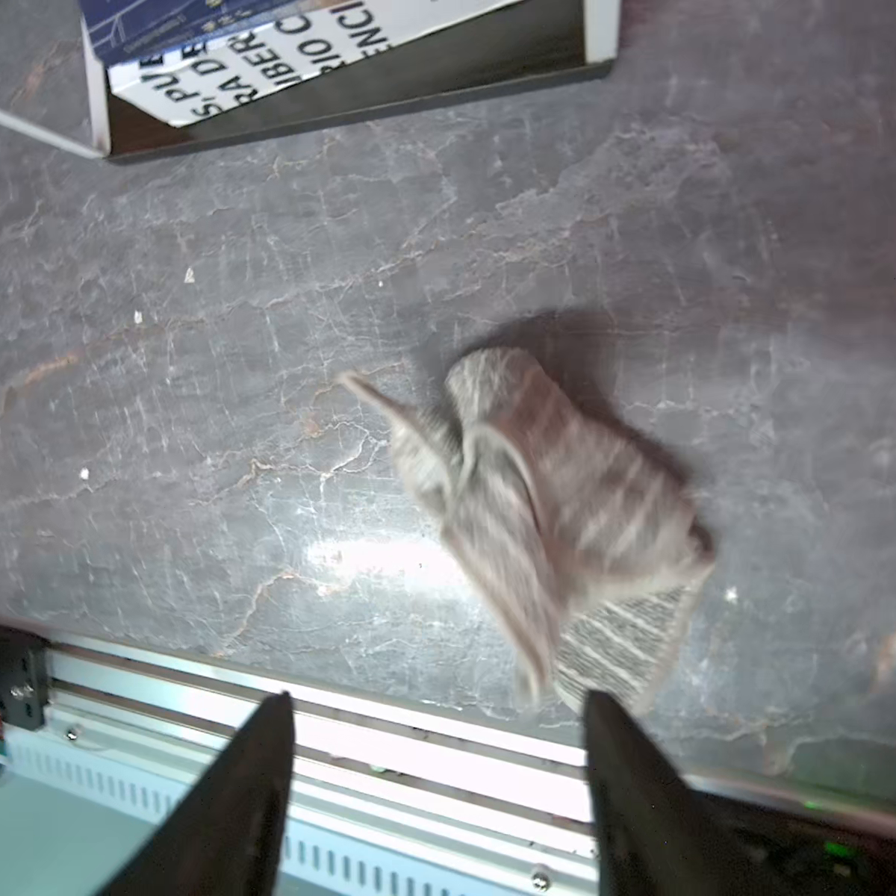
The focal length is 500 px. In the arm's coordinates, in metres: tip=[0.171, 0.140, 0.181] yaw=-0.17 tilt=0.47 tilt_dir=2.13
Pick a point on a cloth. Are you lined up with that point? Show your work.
Cloth: at (576, 546)
Going straight down, the gripper lands at: (528, 536)
Offset right in the image ≈ 0.018 m
Offset up in the image ≈ -0.007 m
Image right, in the arm's axes = (cos(yaw), sin(yaw)) = (cos(-0.17), sin(-0.17)) = (0.986, -0.169)
Image up, in the arm's axes = (-sin(yaw), cos(yaw)) = (0.169, 0.986)
Move = offset right × image right + offset up × image up = 0.018 × (0.986, -0.169) + (-0.007) × (0.169, 0.986) = (0.017, -0.010) m
Goal = tip + move = (0.171, 0.140) + (0.017, -0.010) = (0.188, 0.130) m
Distance to move = √(0.017² + (-0.010)²) = 0.01972 m
Lined up (within 0.02 m)? 0.01972 < 0.02, so yes
